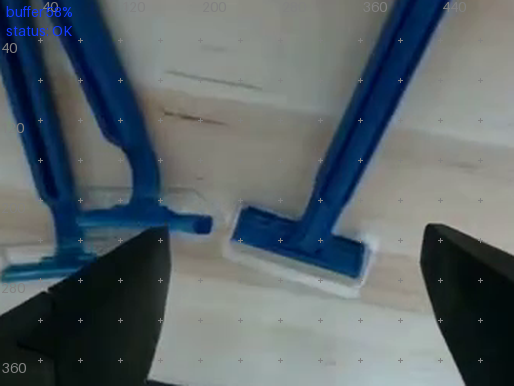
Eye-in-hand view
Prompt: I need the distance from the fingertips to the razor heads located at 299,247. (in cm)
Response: About 3.8 centimetres.

